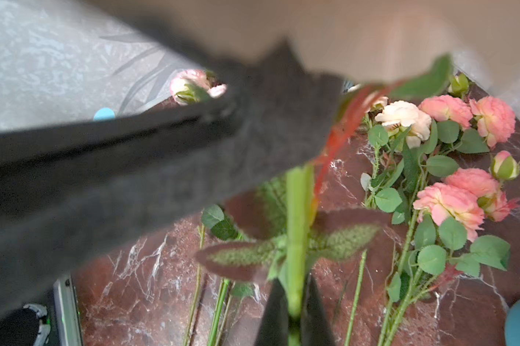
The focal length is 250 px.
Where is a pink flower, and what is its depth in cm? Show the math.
Position in the image: (494, 113)
Endpoints: (488, 96), (502, 141)
Apparent size = sqrt((502 - 488)^2 + (141 - 96)^2) = 47 px
Actual size ≈ 6.2 cm
Depth = focal length * actual size / apparent size = 250 * 6.2 / 47 = 33.0 cm
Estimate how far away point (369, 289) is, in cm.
32.5
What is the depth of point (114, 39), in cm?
43.5
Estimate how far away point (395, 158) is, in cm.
35.9
